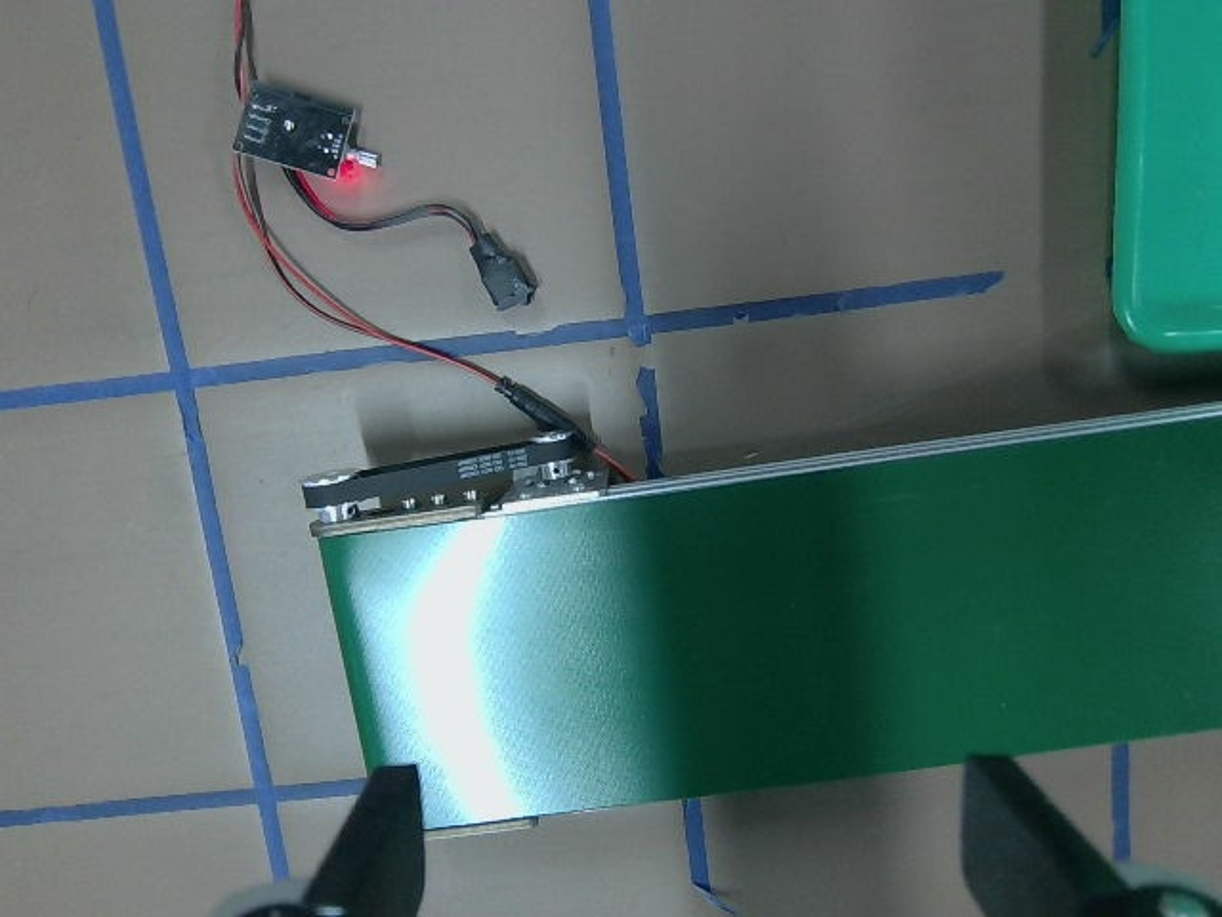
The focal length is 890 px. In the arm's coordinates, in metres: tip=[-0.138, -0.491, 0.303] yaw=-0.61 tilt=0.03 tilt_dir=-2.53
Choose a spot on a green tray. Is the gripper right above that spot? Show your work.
Green tray: at (1169, 144)
Where the gripper would land: (653, 516)
Error right in the picture ≈ 0.256 m
Error up in the picture ≈ 0.169 m
Picture right, in the arm's axes = (cos(yaw), sin(yaw)) = (cos(-0.61), sin(-0.61)) = (0.820, -0.573)
Picture up, in the arm's axes = (-sin(yaw), cos(yaw)) = (0.573, 0.820)
Move = error right · picture right + error up · picture up = 0.256 · (0.820, -0.573) + 0.169 · (0.573, 0.820) = (0.307, -0.008) m
New position = tip + move = (-0.138, -0.491) + (0.307, -0.008) = (0.169, -0.499) m
Distance to move = √(0.307² + (-0.008)²) = 0.307 m
Lined up (within 0.02 m)? 0.307 ≥ 0.02, so no
